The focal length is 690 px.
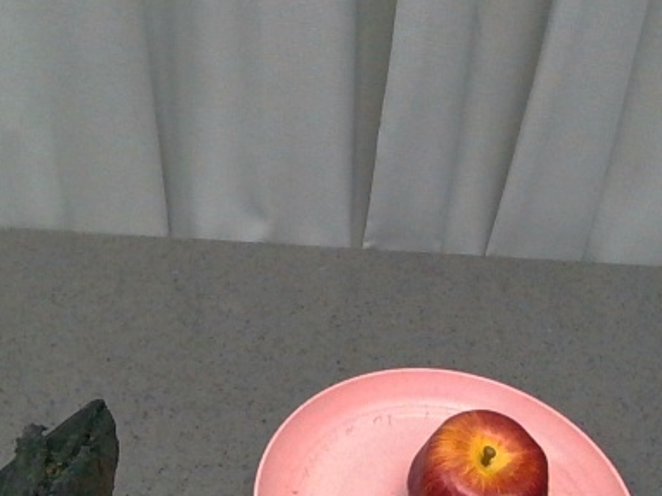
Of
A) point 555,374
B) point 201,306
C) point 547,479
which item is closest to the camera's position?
point 547,479

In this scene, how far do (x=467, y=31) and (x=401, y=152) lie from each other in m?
0.120

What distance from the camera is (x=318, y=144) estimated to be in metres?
0.657

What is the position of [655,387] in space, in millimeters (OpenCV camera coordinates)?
(261, 112, 544)

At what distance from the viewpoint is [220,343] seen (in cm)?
56.1

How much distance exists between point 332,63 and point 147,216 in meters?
0.243

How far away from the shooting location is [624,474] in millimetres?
463

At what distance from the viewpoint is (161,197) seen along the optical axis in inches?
27.23

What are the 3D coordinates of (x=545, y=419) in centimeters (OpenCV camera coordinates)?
(14.7, 11.8, 46.6)

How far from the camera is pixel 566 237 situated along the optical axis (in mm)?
695

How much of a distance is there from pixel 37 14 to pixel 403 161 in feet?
1.137

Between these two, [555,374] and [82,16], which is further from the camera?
[82,16]

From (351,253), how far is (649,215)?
29.8 centimetres

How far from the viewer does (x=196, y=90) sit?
64.1 cm

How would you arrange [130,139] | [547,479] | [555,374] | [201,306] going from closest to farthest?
[547,479], [555,374], [201,306], [130,139]

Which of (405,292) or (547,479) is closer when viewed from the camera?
(547,479)

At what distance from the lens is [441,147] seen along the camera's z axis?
0.653 meters

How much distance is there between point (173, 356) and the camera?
54.3cm

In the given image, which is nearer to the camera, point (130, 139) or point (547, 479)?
point (547, 479)

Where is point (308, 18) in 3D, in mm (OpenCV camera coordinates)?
(-19, -194, 600)

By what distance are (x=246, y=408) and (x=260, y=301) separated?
13.8 centimetres

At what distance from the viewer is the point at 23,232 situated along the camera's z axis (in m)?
0.697

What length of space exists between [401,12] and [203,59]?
0.179 meters
